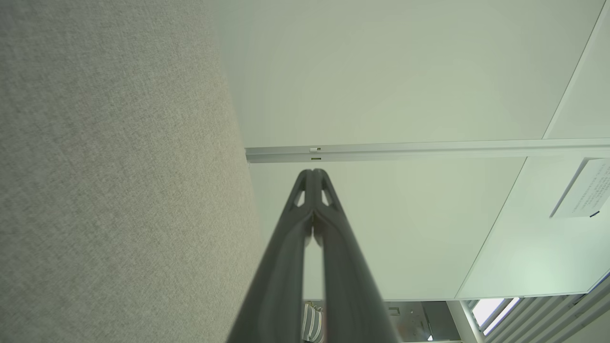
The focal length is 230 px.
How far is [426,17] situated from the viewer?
552mm

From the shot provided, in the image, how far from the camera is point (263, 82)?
25.41 inches

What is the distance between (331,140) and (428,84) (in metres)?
0.307

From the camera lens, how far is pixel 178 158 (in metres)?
0.217

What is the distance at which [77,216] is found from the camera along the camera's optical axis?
0.126m

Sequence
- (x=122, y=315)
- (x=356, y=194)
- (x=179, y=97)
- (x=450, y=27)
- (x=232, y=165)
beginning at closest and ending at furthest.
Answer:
(x=122, y=315), (x=179, y=97), (x=232, y=165), (x=450, y=27), (x=356, y=194)

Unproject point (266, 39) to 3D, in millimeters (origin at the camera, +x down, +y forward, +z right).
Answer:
(-328, 589, -103)

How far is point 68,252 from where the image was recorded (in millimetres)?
121

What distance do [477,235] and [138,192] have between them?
1.092 meters

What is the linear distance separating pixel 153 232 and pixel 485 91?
0.807m

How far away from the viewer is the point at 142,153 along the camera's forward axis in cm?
17.5

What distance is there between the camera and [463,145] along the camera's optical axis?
708mm

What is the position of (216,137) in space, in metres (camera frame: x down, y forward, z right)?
(-0.038, 0.294, -0.113)

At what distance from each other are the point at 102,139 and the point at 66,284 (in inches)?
3.33

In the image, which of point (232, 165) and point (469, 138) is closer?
point (232, 165)

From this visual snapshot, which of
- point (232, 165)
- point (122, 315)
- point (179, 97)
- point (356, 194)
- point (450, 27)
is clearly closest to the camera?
point (122, 315)

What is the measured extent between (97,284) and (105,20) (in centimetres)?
16.9

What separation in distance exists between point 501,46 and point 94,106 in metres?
0.812

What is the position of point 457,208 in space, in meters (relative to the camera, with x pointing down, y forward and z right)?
(0.147, 0.826, 0.540)

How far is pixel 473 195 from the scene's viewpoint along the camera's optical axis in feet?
2.627

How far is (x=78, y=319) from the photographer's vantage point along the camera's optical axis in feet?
0.407

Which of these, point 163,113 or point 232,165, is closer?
point 163,113

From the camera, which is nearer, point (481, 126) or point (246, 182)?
point (246, 182)
